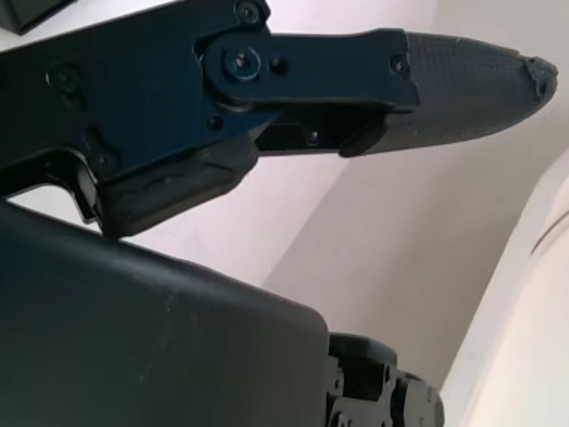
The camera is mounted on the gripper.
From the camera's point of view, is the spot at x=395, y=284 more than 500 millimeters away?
Yes.

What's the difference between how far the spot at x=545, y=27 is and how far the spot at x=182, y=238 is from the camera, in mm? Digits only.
500

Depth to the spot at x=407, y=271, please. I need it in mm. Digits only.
828

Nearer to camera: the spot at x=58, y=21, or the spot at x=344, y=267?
spot at x=58, y=21

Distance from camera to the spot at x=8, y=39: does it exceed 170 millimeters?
Yes.

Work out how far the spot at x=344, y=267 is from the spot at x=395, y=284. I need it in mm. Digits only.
73

